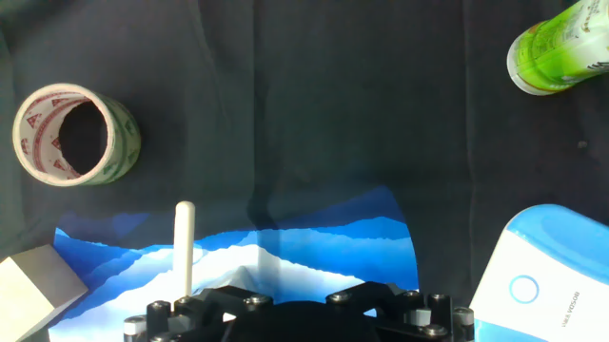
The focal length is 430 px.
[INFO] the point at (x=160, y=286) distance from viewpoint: 42 cm
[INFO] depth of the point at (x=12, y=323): 36 cm
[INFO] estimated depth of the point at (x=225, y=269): 42 cm
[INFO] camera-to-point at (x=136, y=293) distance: 42 cm
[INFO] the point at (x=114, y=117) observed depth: 38 cm
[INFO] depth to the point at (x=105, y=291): 42 cm
